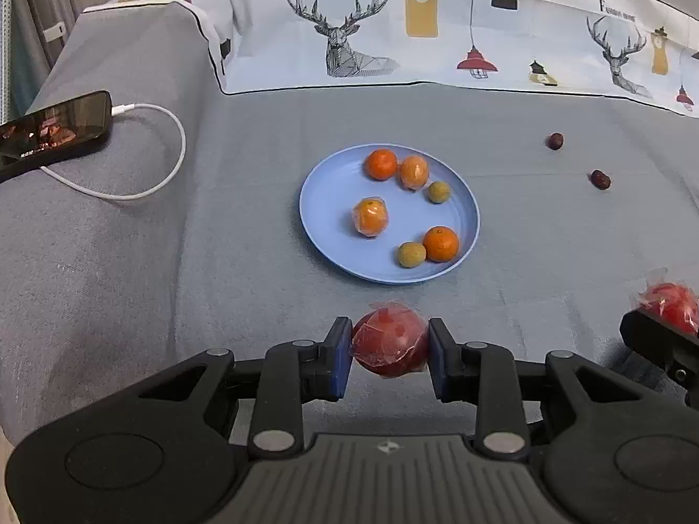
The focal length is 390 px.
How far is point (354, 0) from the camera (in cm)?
61.6
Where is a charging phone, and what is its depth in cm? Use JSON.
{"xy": [71, 129], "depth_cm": 24.2}
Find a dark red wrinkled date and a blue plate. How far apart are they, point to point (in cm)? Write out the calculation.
Dark red wrinkled date: pixel (600, 179), depth ~ 52.8 cm
Blue plate: pixel (337, 183), depth ~ 46.1 cm
Gap in the image plane ~ 38.0 cm
Depth gap = 52.8 - 46.1 = 6.7 cm
Distance = sqrt(gap in the image plane**2 + depth gap**2) = sqrt(38.0**2 + 6.7**2) = 38.6 cm
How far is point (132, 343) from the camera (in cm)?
24.6
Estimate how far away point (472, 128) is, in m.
0.573
